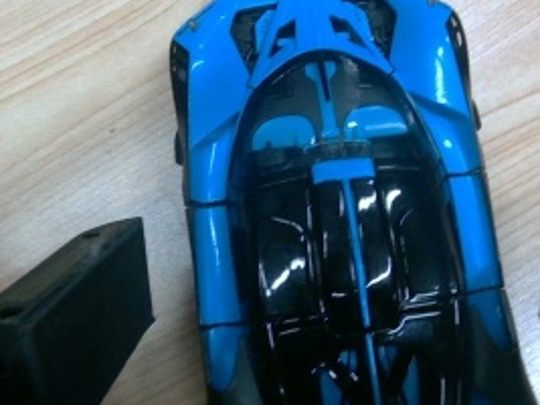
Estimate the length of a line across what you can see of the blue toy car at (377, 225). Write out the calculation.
Physical size ≈ 5.5 cm
Opposite edges: (193, 245), (491, 214)
Size in the image = √((491 - 193)² + (245 - 214)²) = 300 px
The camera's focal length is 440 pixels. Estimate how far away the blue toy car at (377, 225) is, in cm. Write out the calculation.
Distance = focal length · physical size / size in the image = 440 · 5.5 / 300 = 8.1 cm
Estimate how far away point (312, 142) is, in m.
0.08
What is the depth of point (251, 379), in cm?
7.5
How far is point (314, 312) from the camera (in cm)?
7.6
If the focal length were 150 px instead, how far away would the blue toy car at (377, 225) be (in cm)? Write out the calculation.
Distance = focal length · physical size / size in the image = 150 · 5.5 / 300 = 2.8 cm
